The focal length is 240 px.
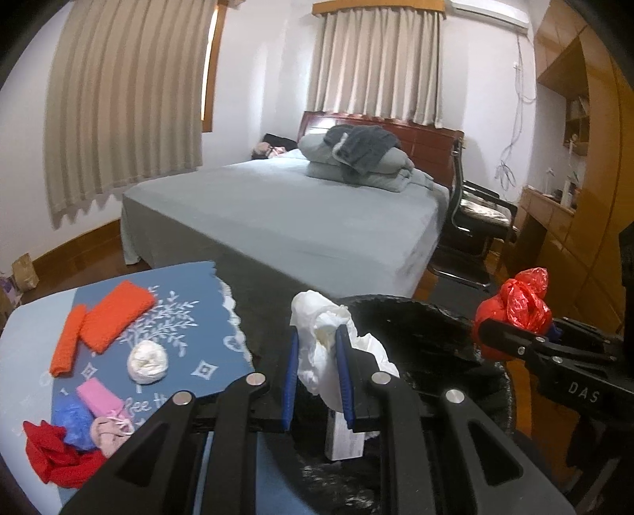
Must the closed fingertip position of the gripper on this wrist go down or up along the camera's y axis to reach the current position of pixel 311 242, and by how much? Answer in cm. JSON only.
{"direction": "up", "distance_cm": 11.1}

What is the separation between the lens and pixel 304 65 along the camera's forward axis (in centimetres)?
217.2

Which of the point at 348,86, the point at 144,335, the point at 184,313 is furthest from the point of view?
the point at 348,86

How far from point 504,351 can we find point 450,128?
245.5 cm

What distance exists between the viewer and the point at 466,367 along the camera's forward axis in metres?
0.29

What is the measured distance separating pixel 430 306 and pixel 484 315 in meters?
0.24

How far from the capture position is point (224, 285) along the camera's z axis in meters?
0.43

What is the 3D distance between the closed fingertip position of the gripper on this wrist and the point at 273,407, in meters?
0.06

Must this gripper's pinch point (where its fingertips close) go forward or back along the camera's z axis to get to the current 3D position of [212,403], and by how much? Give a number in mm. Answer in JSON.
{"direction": "back", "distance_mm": 60}

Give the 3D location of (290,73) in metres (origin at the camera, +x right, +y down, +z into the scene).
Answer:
(-0.328, -2.466, 2.306)

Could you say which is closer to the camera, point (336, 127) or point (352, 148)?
point (352, 148)

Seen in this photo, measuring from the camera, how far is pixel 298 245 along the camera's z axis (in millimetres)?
661

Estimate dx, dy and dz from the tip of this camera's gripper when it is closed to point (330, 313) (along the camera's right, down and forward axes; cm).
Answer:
(0.7, -1.3, -1.3)

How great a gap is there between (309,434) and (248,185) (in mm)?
1222

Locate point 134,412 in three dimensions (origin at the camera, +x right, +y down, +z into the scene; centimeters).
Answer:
(-21.1, 16.6, 18.4)

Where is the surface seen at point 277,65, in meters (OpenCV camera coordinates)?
(-0.512, -2.650, 2.279)

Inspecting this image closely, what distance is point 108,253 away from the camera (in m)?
1.41

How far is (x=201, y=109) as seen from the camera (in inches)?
71.53

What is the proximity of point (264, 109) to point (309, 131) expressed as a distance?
0.71 m

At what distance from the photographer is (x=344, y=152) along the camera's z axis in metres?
1.28

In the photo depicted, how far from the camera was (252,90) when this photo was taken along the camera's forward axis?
222.6 cm

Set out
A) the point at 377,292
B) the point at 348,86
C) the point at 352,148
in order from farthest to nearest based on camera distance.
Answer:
the point at 348,86 > the point at 352,148 > the point at 377,292

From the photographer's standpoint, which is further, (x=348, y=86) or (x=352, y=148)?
(x=348, y=86)

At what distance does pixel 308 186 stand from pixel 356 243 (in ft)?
2.47

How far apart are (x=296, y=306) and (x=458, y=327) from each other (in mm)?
327

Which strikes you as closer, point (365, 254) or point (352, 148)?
point (365, 254)

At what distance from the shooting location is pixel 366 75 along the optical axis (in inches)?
74.03
